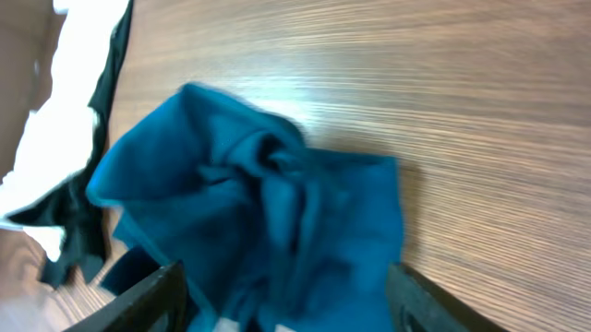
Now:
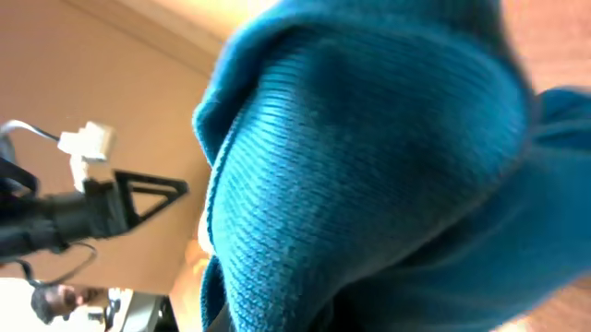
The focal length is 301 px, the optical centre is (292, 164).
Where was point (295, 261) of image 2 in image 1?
moved
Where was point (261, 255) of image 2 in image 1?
moved
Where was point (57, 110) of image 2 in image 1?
out of view
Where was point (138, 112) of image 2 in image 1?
out of view
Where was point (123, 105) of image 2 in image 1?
out of view
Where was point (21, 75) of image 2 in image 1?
out of view
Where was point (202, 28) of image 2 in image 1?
out of view
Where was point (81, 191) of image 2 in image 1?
out of view
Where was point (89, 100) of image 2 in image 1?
out of view
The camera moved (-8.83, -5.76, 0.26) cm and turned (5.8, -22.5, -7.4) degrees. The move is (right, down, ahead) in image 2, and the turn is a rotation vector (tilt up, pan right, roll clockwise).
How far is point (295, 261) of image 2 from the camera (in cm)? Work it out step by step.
In image 1: it moved, so can't triangulate
Estimated depth ≈ 6.3 cm
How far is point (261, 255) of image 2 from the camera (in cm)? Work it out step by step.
In image 1: it moved, so can't triangulate
Estimated depth ≈ 6.4 cm
